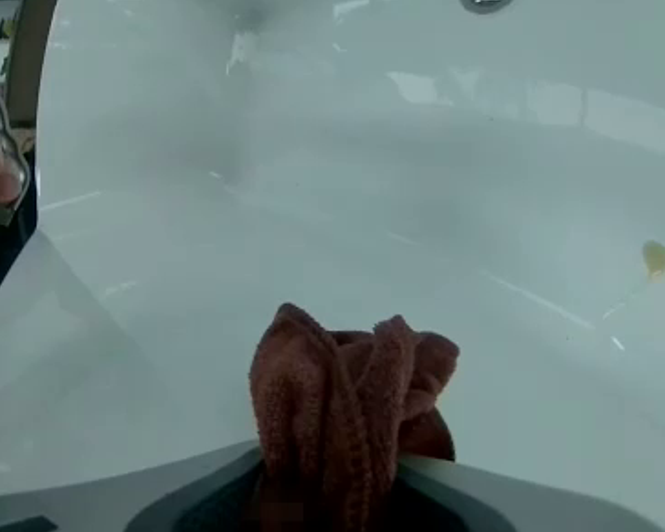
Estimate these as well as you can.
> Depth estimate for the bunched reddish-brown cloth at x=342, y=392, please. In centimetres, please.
7.6 cm
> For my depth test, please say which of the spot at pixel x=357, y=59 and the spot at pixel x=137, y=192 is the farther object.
the spot at pixel x=137, y=192
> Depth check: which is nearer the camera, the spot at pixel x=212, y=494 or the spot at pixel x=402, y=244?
the spot at pixel x=212, y=494
